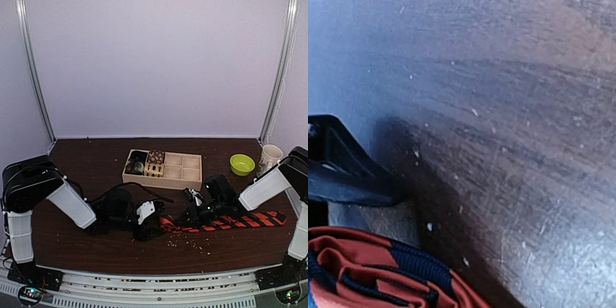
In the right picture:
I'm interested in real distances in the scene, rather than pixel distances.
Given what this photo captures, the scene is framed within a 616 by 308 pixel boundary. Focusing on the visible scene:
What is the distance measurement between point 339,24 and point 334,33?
0.42 inches

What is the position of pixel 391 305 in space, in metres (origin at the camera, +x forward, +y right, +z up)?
(0.089, -0.021, -0.045)

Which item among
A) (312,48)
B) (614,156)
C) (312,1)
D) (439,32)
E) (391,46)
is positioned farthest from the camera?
(312,1)

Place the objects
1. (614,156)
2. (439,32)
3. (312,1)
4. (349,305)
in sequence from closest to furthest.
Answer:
(614,156) < (349,305) < (439,32) < (312,1)

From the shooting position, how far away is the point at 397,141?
13.6 cm

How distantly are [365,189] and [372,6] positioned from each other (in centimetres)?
10.6

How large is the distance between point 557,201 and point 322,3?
28.3cm

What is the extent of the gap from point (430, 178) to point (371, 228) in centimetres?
6.4

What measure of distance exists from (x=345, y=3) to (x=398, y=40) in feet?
0.33

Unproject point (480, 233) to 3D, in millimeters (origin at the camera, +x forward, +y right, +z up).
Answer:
(94, 5, -23)

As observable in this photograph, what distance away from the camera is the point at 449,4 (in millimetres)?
106

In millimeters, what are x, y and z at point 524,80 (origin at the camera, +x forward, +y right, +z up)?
(81, 16, 19)

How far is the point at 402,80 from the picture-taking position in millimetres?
132

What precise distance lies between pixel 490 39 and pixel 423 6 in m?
0.04

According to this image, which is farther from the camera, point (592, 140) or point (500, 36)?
point (500, 36)

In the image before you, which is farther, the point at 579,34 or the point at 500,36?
the point at 500,36

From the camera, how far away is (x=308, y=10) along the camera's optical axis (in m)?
0.31

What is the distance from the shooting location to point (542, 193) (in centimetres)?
7.7

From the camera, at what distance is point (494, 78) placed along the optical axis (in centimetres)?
8.9

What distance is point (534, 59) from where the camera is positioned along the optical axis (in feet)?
0.26

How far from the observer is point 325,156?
142 millimetres

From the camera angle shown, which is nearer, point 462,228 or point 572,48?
point 572,48

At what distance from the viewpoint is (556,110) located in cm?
7.3
